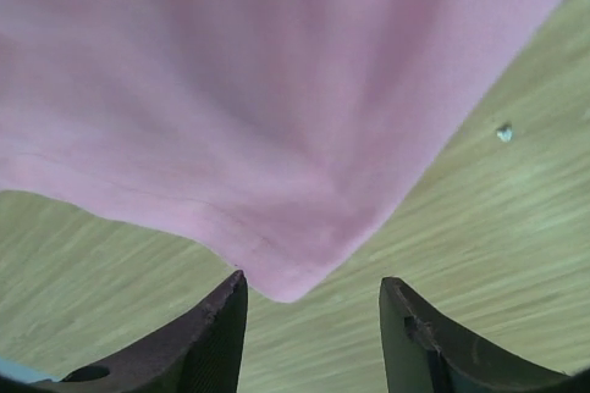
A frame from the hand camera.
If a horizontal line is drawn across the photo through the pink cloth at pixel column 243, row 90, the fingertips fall below it.
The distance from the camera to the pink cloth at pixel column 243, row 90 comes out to 149mm.
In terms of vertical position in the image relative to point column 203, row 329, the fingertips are further up.
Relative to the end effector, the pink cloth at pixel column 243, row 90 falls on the left.
